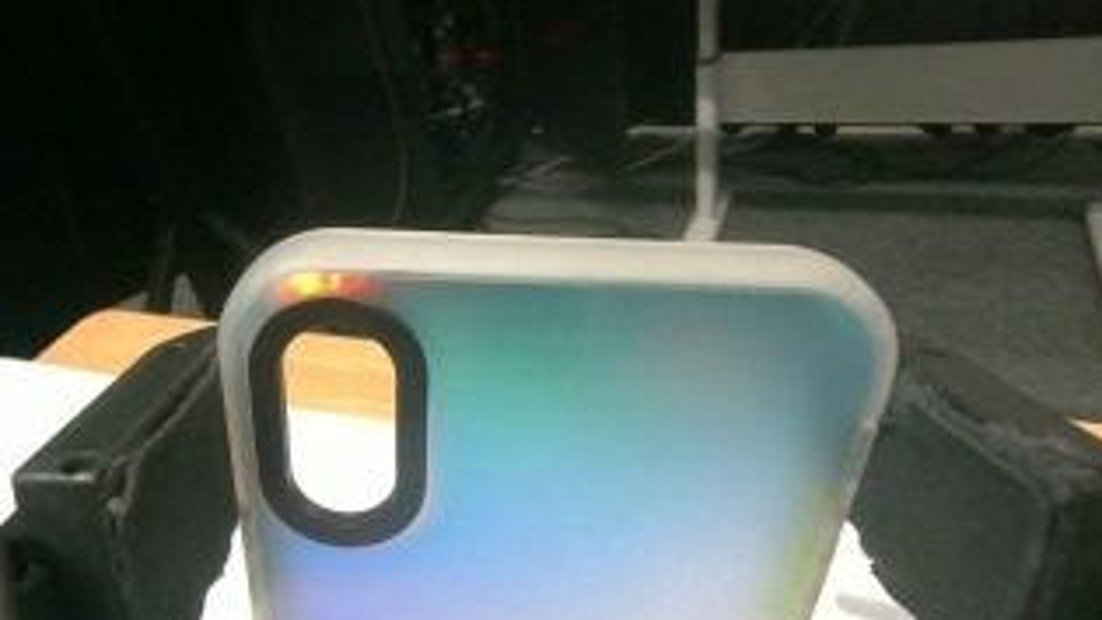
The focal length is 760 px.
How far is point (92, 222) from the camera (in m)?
1.459
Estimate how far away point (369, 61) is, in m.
1.407
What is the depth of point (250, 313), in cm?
7.5
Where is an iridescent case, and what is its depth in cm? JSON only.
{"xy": [557, 600], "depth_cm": 8.7}
